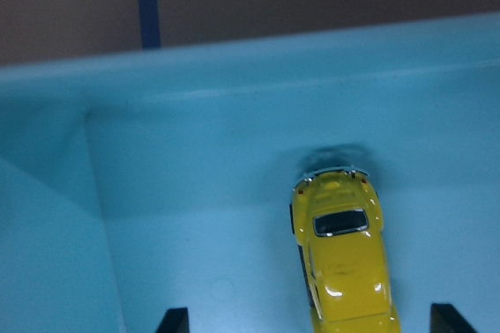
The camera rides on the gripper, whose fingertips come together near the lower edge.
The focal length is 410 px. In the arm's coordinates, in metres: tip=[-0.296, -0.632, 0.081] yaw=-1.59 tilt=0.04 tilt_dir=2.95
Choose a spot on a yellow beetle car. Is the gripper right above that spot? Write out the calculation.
Yellow beetle car: pixel (344, 264)
Going straight down, the gripper lands at: (301, 271)
Gap right in the image ≈ 0.021 m
Gap up in the image ≈ 0.007 m
Image right, in the arm's axes = (cos(yaw), sin(yaw)) = (cos(-1.59), sin(-1.59)) = (-0.019, -1.000)
Image up, in the arm's axes = (-sin(yaw), cos(yaw)) = (1.000, -0.019)
Move = gap right × image right + gap up × image up = 0.021 × (-0.019, -1.000) + 0.007 × (1.000, -0.019) = (0.007, -0.021) m
Target = tip + move = (-0.296, -0.632) + (0.007, -0.021) = (-0.289, -0.653) m
Distance to move = √(0.007² + (-0.021)²) = 0.022 m
Lined up (within 0.02 m)? 0.022 ≥ 0.02, so no
